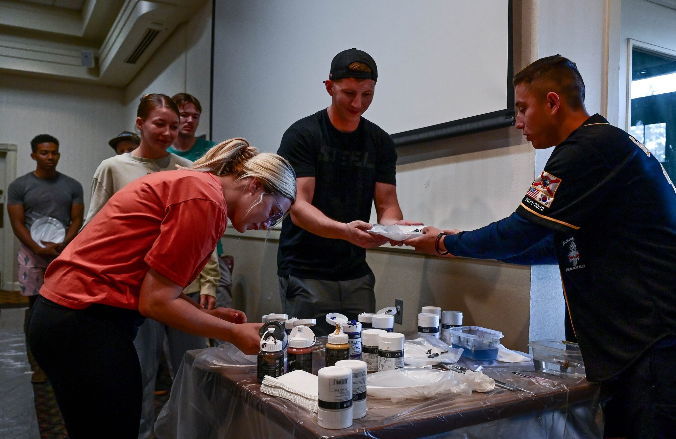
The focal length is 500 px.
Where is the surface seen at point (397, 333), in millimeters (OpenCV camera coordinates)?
(162, 312, 1370)

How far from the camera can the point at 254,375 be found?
131cm

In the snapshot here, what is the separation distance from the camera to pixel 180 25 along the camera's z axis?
19.3 ft

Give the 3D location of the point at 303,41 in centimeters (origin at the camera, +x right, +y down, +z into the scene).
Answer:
(-24, -121, 343)

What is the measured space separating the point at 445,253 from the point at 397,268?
2.69ft

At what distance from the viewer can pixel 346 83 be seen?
1940mm

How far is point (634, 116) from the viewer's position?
2150 millimetres

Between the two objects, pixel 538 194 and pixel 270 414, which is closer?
pixel 270 414

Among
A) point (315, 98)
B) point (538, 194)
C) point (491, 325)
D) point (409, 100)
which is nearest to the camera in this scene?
point (538, 194)

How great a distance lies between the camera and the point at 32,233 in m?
3.85

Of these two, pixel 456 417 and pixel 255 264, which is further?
pixel 255 264

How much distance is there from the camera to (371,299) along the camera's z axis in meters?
2.04

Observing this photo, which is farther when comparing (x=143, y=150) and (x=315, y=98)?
(x=315, y=98)

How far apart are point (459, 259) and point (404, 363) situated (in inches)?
36.5

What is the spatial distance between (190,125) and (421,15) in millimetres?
1572

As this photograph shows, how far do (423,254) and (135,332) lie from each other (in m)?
1.44

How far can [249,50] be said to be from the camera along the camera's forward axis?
4.22 metres

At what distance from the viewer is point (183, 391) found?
151 cm

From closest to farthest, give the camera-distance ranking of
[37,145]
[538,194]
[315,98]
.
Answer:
[538,194], [315,98], [37,145]

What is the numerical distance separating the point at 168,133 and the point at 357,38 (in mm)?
1257

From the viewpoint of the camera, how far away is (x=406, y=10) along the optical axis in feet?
8.13

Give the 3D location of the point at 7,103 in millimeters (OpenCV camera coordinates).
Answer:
(-5296, -1856, 8062)

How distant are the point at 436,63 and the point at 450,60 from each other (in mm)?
88
